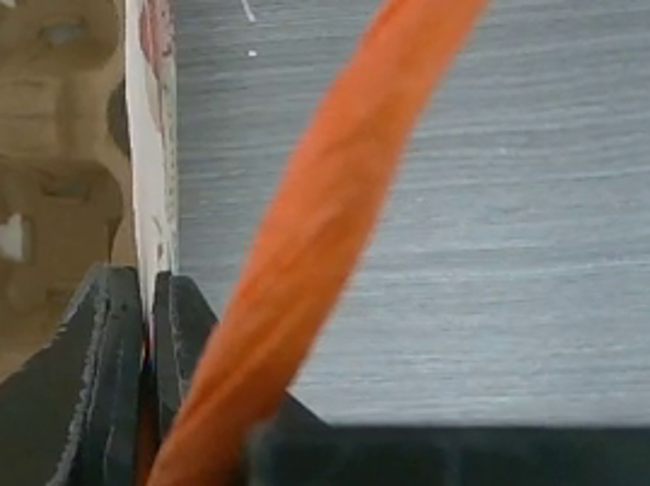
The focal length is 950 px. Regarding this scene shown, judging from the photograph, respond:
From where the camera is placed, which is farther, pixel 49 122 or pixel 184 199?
pixel 184 199

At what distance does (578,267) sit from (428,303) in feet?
0.194

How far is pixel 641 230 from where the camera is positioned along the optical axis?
39.2cm

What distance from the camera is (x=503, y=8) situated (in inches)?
14.87

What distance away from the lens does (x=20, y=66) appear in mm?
345

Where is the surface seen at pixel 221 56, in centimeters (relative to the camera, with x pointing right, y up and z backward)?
(-4.2, 7.5, -37.9)

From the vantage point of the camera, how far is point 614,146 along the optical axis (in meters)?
0.387

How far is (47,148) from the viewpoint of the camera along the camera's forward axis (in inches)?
13.55

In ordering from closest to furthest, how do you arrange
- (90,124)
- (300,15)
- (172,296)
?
1. (172,296)
2. (90,124)
3. (300,15)

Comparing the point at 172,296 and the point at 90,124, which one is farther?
the point at 90,124

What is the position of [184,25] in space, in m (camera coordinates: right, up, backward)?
(-0.056, 0.088, -0.376)

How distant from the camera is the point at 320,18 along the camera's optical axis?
1.237 feet

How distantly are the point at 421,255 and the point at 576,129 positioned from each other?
0.077m

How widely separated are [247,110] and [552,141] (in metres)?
0.119

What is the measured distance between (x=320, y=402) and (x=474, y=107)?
135mm

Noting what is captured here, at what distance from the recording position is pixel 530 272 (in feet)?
1.294

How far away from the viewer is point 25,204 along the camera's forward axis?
1.175 feet

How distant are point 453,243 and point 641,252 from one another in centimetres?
7.1

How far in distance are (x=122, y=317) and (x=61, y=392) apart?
0.087ft

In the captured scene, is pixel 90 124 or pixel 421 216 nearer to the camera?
pixel 90 124

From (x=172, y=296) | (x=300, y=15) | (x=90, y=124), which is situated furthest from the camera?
(x=300, y=15)

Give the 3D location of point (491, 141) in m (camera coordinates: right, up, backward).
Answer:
(0.064, 0.040, -0.386)

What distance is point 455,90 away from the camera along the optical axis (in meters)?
0.382
